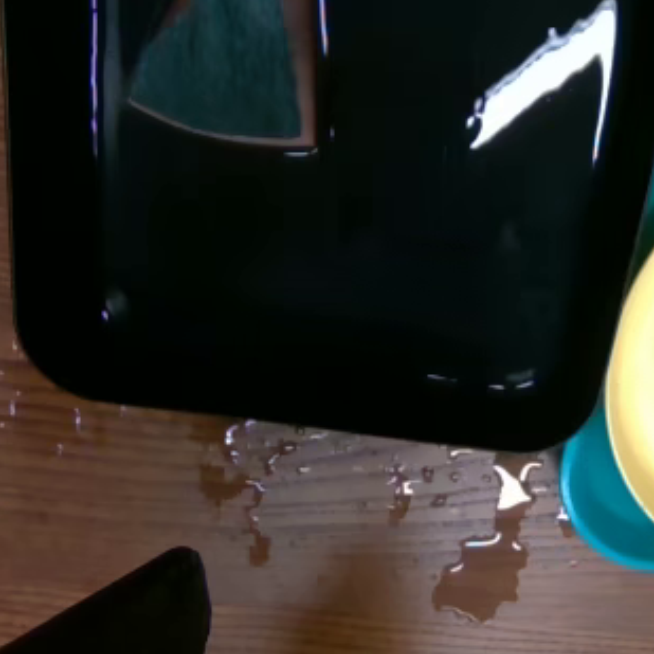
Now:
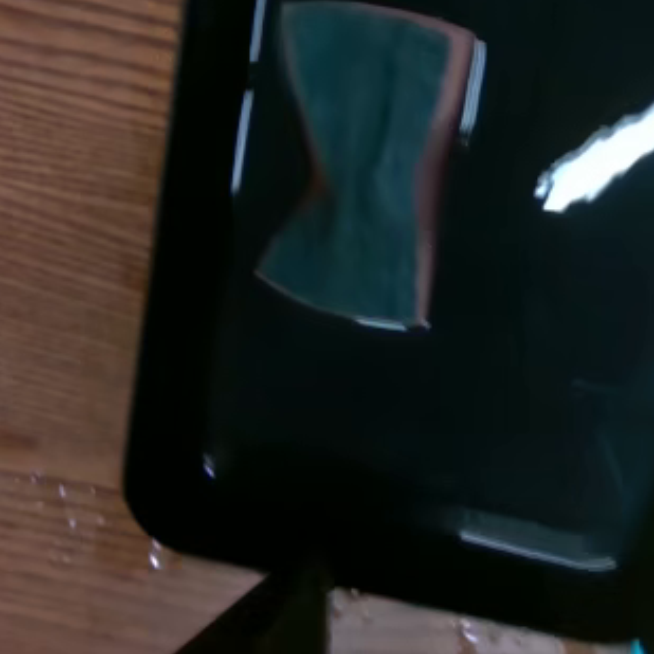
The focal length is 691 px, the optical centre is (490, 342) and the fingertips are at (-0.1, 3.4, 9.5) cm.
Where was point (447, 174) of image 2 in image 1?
out of view
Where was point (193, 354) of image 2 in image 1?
[78, 199]
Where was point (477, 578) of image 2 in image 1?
[401, 404]
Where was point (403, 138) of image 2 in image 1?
out of view
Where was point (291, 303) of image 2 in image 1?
[169, 129]
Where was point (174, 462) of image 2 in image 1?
[73, 307]
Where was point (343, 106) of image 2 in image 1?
out of view
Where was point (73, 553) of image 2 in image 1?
out of view
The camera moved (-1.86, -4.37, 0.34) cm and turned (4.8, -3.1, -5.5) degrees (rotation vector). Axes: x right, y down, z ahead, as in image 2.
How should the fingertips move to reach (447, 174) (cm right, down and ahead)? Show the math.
Same point in image 1: out of view, so can't triangulate
Estimated depth: about 22.3 cm
Right of the camera = (x - centre x) * depth / focal length = (447 - 490) * 22.3 / 691 = -1.4 cm
Down from the camera = (y - centre y) * depth / focal length = (174 - 342) * 22.3 / 691 = -5.4 cm
From the fingertips = (right, down, depth) - fingertips = (-1.4, -5.4, 22.3) - (-0.1, 3.4, 9.5) = (-1.3, -8.8, 12.8) cm
Between the fingers? no
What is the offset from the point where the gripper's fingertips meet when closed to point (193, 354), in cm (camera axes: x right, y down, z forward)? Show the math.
Same point in image 1: (78, 199)
Lens distortion: small
Without the rotation = (78, 199) rotated by (-4.8, 3.1, 5.5) degrees = (145, 227)
Shift in y = 227 - 354 = -127 px
Pixels from centre = 227 - 342 = -115 px
Depth = (focal length * move down - pixels from centre * move ahead) / shift = (691 * (-4.37) - (-115) * 0.34) / (-127) = (-3019.67 - (-39.1)) / (-127) = -2980.57 / (-127) = 23.5 cm
Right of the camera = (x - centre x) * depth / focal length = (193 - 490) * 23.5 / 691 = -10.1 cm
Down from the camera = (y - centre y) * depth / focal length = (354 - 342) * 23.5 / 691 = 0.4 cm
From the fingertips = (right, down, depth) - fingertips = (-10.1, 0.4, 23.5) - (-0.1, 3.4, 9.5) = (-10.0, -3.0, 14.0) cm
Between the fingers? no
